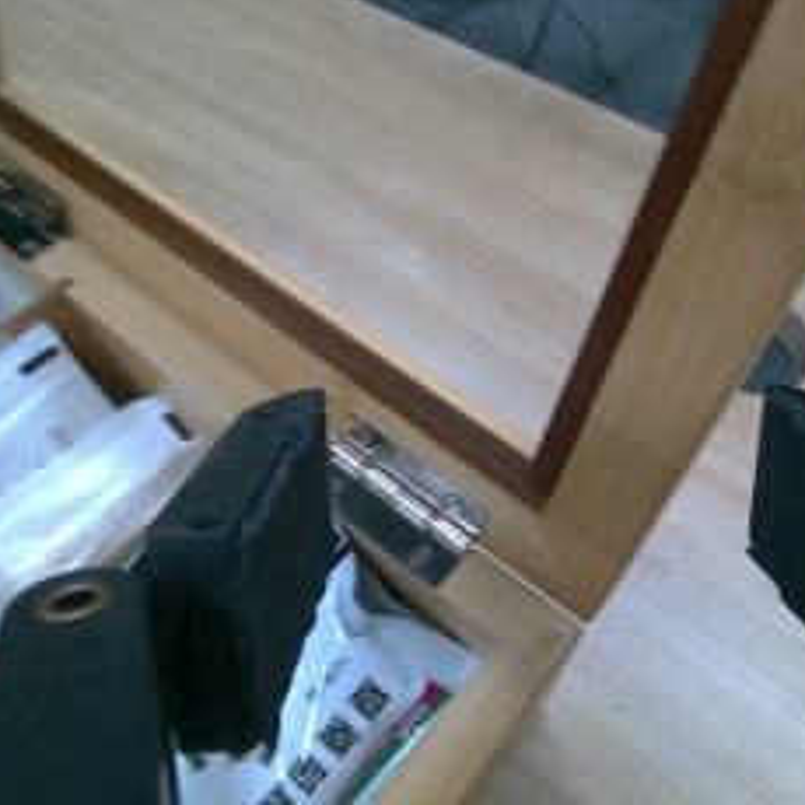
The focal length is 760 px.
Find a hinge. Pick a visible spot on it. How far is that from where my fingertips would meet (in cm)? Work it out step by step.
Where the fingertips would meet: at (538, 429), depth: about 11.2 cm
Hinge: at (400, 502), depth: about 16.0 cm
Ahead = object depth - fingertip depth = 16.0 - 11.2 = 4.8 cm
Right of the fingertips: about -2.5 cm
Down from the fingertips: about 1.8 cm
Straight-line distance = sqrt(ahead^2 + right^2 + down^2) = sqrt(4.8^2 + (-2.5)^2 + 1.8^2) = 5.7 cm
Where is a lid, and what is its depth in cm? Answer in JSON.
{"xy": [526, 271], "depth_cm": 29.6}
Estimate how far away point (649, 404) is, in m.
0.115
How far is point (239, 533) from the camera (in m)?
0.069
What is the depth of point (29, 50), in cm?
36.3
